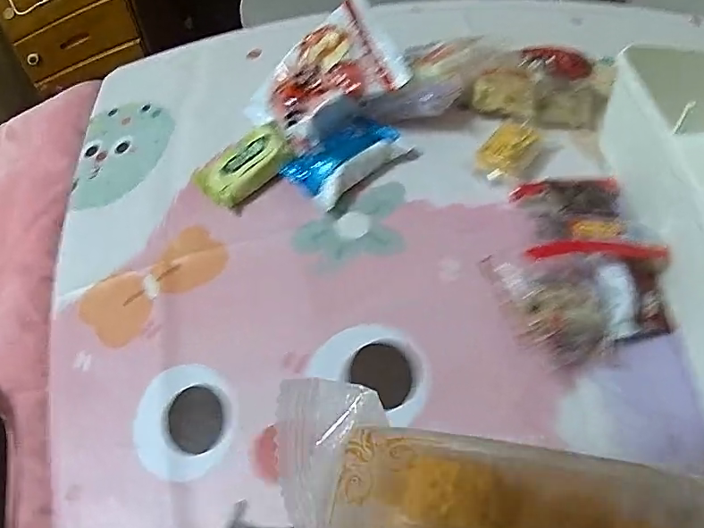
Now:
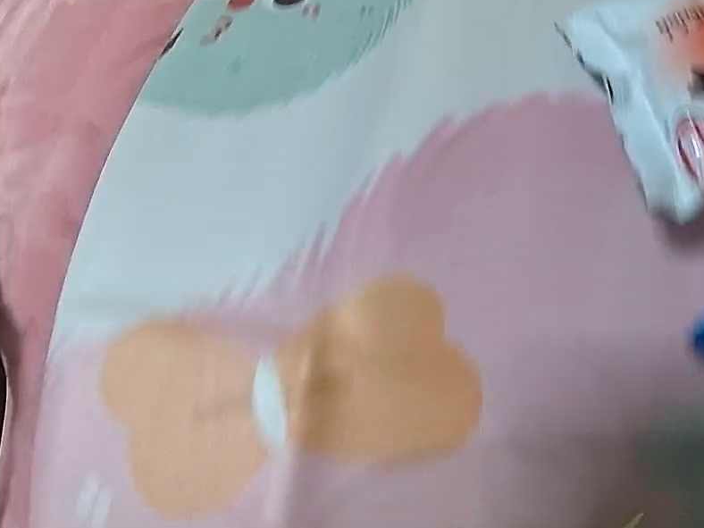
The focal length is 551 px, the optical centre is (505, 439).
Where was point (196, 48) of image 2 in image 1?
[88, 182]
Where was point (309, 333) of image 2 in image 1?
[162, 257]
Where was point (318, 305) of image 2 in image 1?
[163, 248]
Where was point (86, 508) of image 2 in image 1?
[78, 366]
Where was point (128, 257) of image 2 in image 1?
[83, 266]
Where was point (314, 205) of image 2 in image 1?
[154, 218]
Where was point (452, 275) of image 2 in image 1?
[209, 218]
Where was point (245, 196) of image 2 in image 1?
[127, 226]
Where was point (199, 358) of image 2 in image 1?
[121, 285]
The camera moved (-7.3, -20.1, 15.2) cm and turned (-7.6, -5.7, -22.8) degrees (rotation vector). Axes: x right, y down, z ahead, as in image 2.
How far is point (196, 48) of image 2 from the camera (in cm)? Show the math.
Same point in image 1: (88, 182)
Lens distortion: too large to triangulate
Estimated depth ≈ 13.7 cm
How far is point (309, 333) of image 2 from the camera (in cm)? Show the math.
Same point in image 1: (162, 257)
Lens distortion: too large to triangulate
Estimated depth ≈ 13.9 cm
